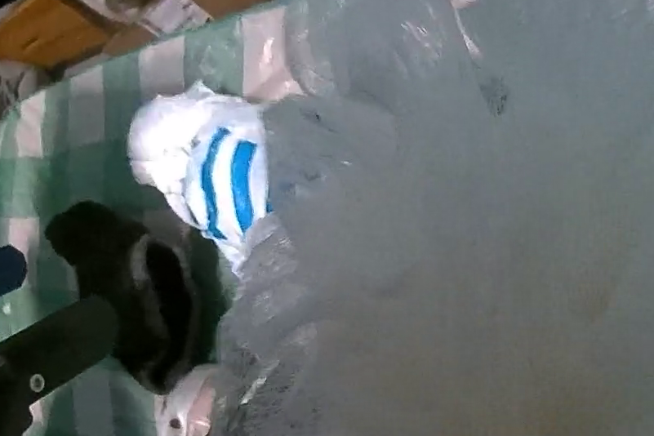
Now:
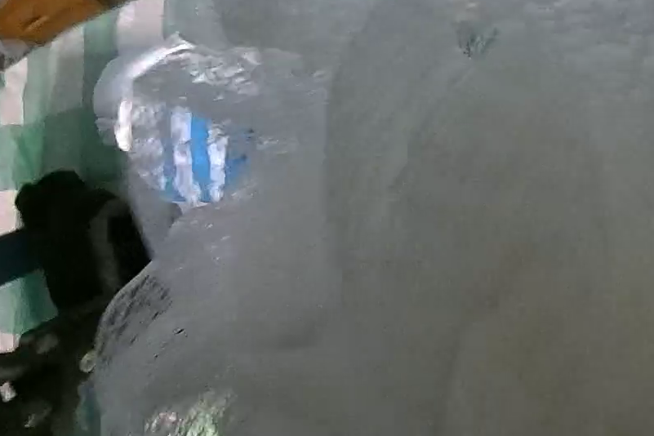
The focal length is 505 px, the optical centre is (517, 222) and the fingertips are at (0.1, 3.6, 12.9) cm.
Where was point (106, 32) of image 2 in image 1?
[126, 71]
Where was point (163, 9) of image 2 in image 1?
[184, 55]
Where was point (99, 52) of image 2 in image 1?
[118, 90]
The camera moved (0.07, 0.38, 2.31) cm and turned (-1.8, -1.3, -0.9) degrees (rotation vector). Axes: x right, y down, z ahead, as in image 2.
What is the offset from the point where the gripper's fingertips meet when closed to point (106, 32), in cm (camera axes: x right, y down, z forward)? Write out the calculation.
In image 1: (126, 71)
Lens distortion: too large to triangulate
Depth by eye: about 14.2 cm
Right of the camera: about -16.6 cm
Down from the camera: about -7.7 cm
From the fingertips = (right, down, depth) - fingertips = (-16.6, -7.7, 14.2) - (0.1, 3.6, 12.9) = (-16.7, -11.3, 1.3) cm
Would the fingertips close on that exact spot? no
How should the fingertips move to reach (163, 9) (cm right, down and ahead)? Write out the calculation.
In image 1: (184, 55)
Lens distortion: too large to triangulate
Depth by eye: about 13.7 cm
Right of the camera: about -12.8 cm
Down from the camera: about -7.7 cm
From the fingertips = (right, down, depth) - fingertips = (-12.8, -7.7, 13.7) - (0.1, 3.6, 12.9) = (-12.9, -11.3, 0.8) cm
Would the fingertips close on that exact spot? no
